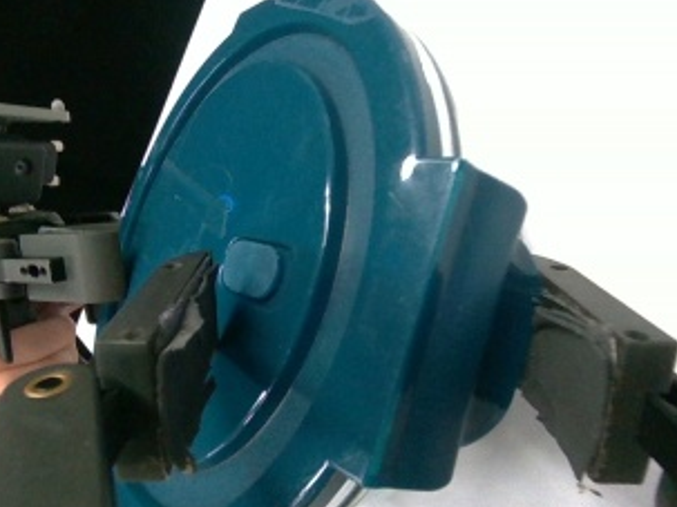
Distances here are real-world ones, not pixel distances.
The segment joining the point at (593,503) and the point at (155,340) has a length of 10.4 cm.
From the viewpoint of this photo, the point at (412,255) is 7.4 cm away.
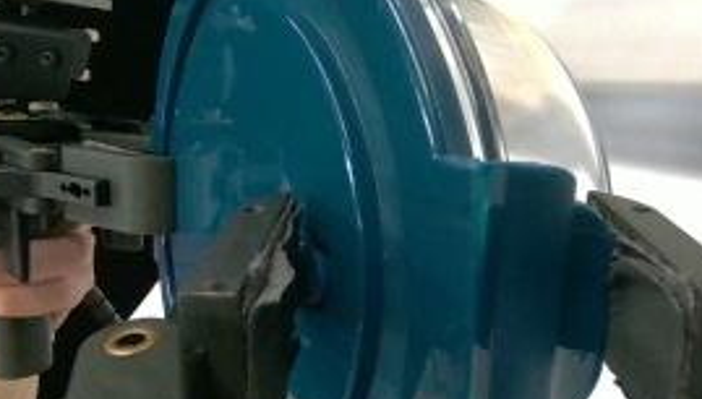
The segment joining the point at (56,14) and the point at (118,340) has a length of 23.2 cm.
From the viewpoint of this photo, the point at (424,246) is 7.4 cm away.
